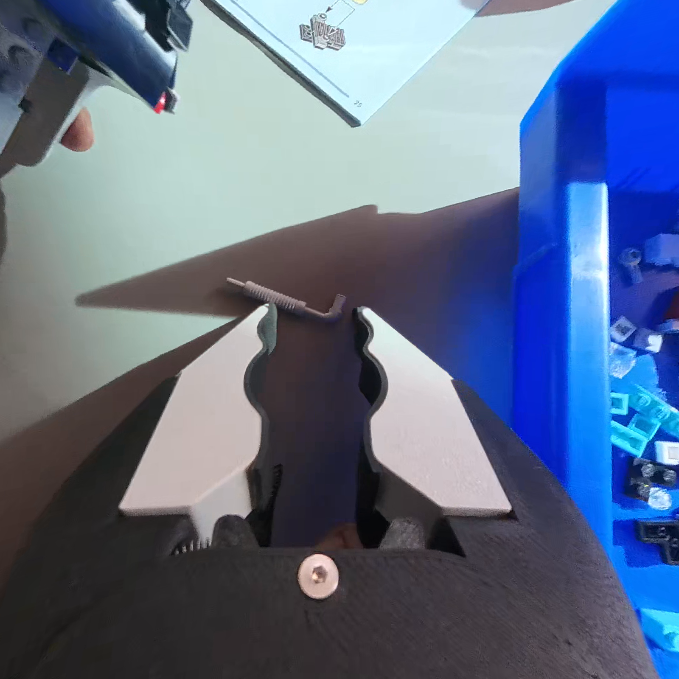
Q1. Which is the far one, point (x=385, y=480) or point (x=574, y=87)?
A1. That would be point (x=574, y=87).

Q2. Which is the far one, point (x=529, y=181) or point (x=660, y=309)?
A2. That would be point (x=660, y=309).

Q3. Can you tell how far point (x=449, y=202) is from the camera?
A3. Point (x=449, y=202) sits about 166 mm away.

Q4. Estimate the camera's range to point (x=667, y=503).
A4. About 140 mm from the camera.

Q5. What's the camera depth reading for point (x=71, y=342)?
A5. About 152 mm.

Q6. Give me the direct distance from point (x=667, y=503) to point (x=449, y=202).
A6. Estimated: 151 mm.

